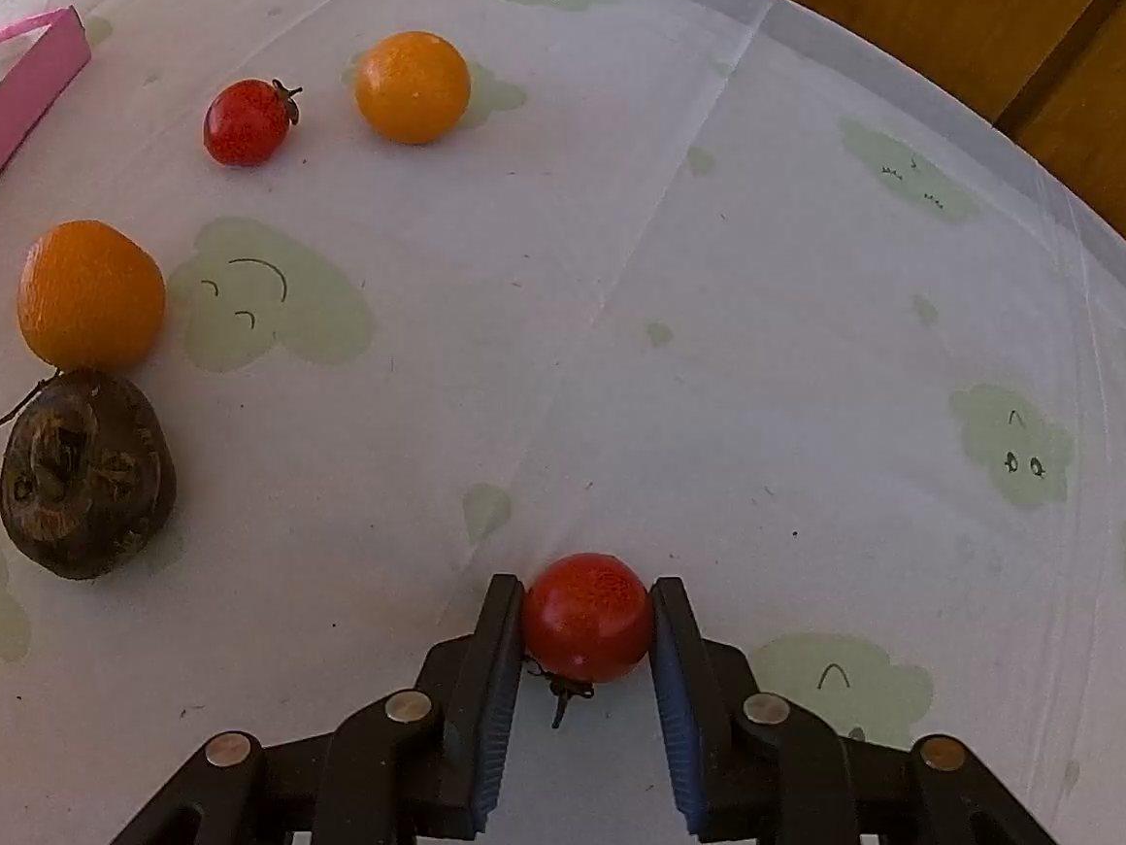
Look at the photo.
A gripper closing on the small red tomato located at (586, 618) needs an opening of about 1 inch.
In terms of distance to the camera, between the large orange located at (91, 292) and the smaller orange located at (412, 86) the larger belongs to the smaller orange.
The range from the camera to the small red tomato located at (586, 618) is 4 inches.
